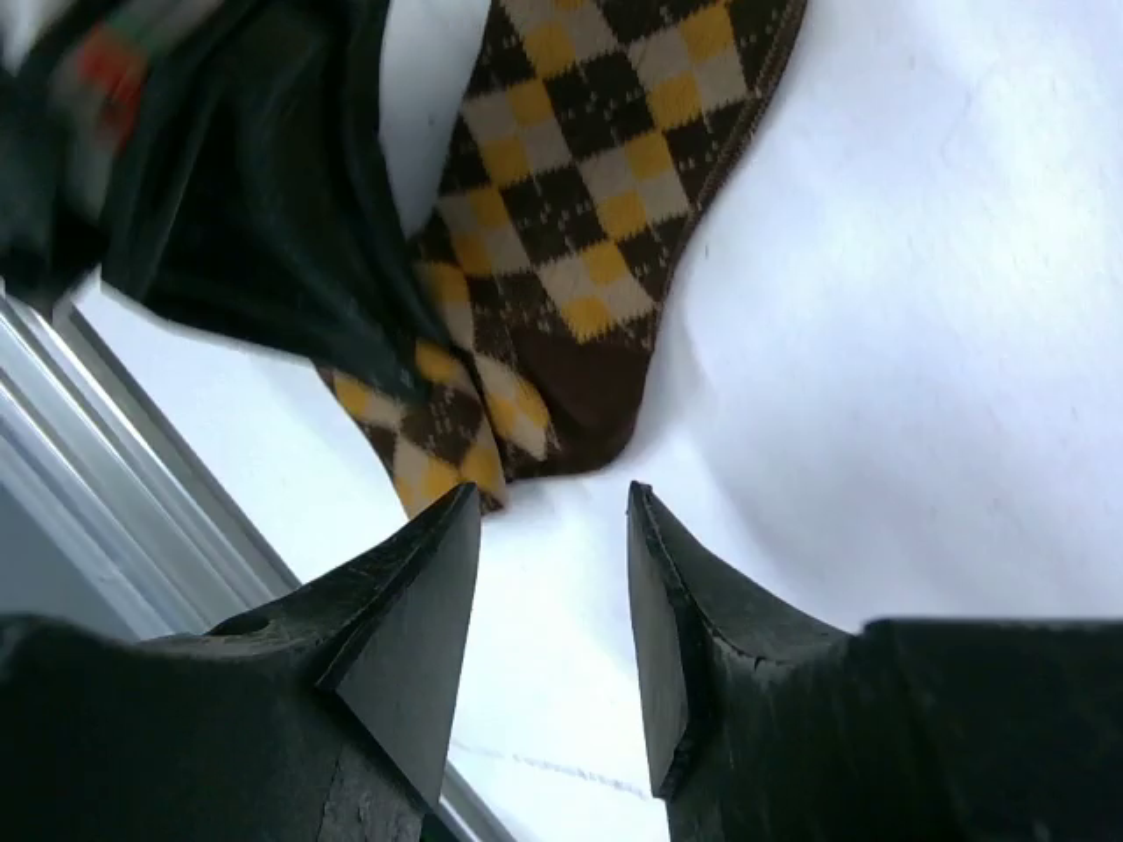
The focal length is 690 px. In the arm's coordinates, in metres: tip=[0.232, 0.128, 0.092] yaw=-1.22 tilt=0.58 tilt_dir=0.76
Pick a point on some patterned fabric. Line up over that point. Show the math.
Patterned fabric: at (609, 113)
Spot straight below the gripper: (619, 402)
Error right in the picture: about -0.004 m
Error up in the picture: about 0.082 m
Picture right, in the arm's axes = (cos(yaw), sin(yaw)) = (cos(-1.22), sin(-1.22)) = (0.344, -0.939)
Picture up, in the arm's axes = (-sin(yaw), cos(yaw)) = (0.939, 0.344)
Move = error right * picture right + error up * picture up = -0.004 * (0.344, -0.939) + 0.082 * (0.939, 0.344) = (0.076, 0.032) m
Target = tip + move = (0.232, 0.128) + (0.076, 0.032) = (0.308, 0.160) m
Length of the move = sqrt(0.076^2 + 0.032^2) = 0.082 m
Already lined up (within 0.02 m)? 0.082 >= 0.02, so no
